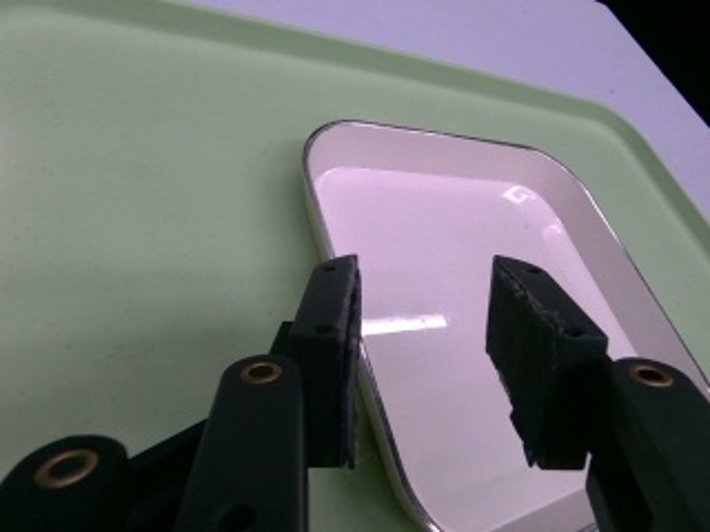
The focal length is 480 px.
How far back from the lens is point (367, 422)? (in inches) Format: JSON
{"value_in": 5.6}
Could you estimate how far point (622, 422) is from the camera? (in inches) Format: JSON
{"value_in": 2.4}
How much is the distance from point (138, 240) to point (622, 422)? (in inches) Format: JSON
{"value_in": 5.2}
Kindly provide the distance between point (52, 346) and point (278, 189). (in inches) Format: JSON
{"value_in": 3.4}
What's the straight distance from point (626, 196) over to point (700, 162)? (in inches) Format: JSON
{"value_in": 6.6}
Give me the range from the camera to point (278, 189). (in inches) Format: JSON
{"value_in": 7.0}
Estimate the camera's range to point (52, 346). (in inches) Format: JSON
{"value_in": 4.8}
